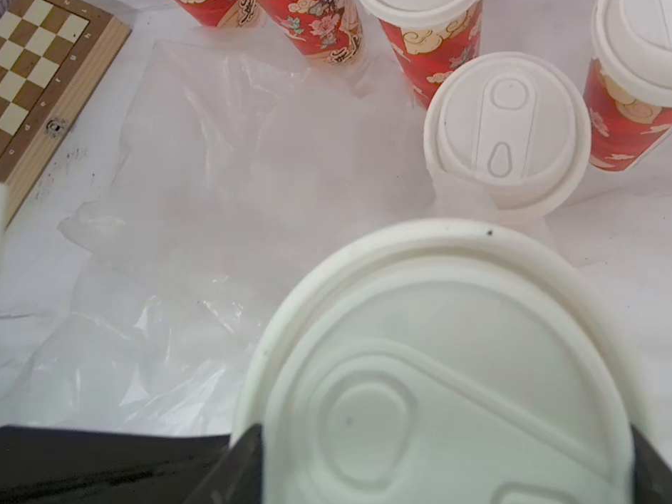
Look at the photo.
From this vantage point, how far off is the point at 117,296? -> approximately 49.5 centimeters
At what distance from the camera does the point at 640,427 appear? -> approximately 8.4 centimeters
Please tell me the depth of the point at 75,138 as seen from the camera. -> approximately 54.7 centimeters
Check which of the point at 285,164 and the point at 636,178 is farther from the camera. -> the point at 285,164
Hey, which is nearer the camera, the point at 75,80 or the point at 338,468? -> the point at 338,468
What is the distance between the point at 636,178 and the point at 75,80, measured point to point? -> approximately 54.8 centimeters
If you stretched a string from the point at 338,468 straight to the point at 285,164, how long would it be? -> approximately 39.1 centimeters
